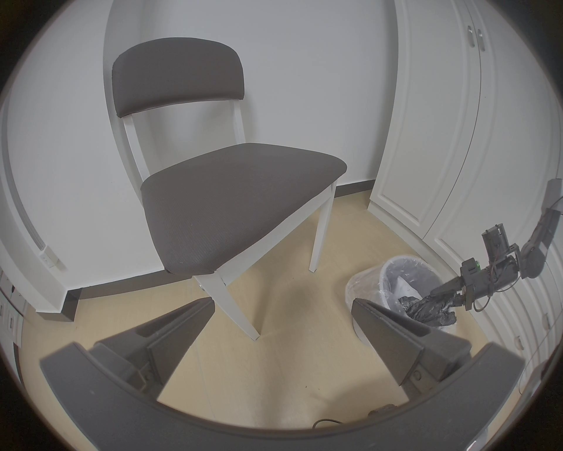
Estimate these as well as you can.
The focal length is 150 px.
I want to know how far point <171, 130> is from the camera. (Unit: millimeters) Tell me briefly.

Looking through the camera, point <171, 130> is about 451 mm away.

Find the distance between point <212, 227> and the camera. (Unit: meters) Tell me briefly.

Relative to the camera, point <212, 227> sits at a depth of 0.148 m.

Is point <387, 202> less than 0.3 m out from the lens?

nope

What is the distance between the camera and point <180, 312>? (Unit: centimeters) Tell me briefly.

Looking through the camera, point <180, 312> is about 6.4 cm away.

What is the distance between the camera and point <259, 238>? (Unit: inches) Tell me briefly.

Along the camera's viewing axis, point <259, 238> is 6.4 in out.

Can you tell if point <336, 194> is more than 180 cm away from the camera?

nope

